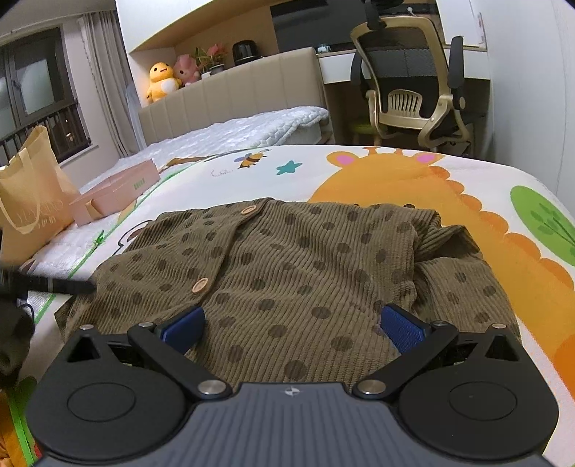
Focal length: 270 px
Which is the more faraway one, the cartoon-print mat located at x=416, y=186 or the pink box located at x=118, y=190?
the pink box
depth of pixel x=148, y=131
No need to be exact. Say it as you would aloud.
one thousand eight hundred thirty-one millimetres
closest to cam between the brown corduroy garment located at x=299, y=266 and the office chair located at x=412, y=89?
the brown corduroy garment
